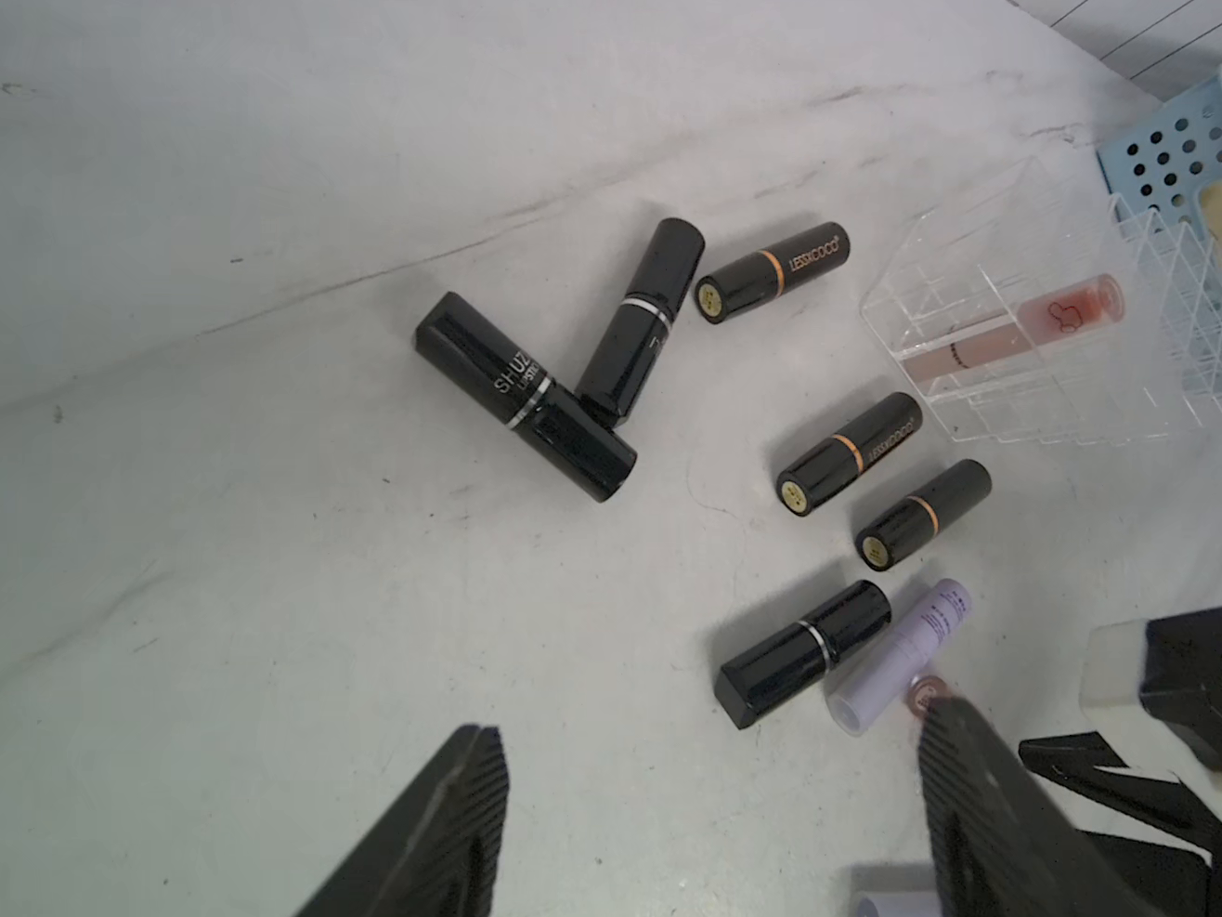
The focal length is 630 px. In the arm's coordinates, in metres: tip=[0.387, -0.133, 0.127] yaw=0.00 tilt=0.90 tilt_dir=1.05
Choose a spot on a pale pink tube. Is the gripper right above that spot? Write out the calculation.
Pale pink tube: pixel (1083, 307)
Going straight down, the gripper lands at: (480, 666)
Gap right in the image: about 0.198 m
Gap up in the image: about 0.119 m
Image right, in the arm's axes = (cos(yaw), sin(yaw)) = (cos(0.00), sin(0.00)) = (1.000, 0.000)
Image up, in the arm's axes = (-sin(yaw), cos(yaw)) = (0.000, 1.000)
Move = gap right * image right + gap up * image up = 0.198 * (1.000, 0.000) + 0.119 * (0.000, 1.000) = (0.198, 0.119) m
Goal = tip + move = (0.387, -0.133) + (0.198, 0.119) = (0.585, -0.014) m
Length of the move = sqrt(0.198^2 + 0.119^2) = 0.231 m
Lined up (within 0.02 m)? 0.231 >= 0.02, so no
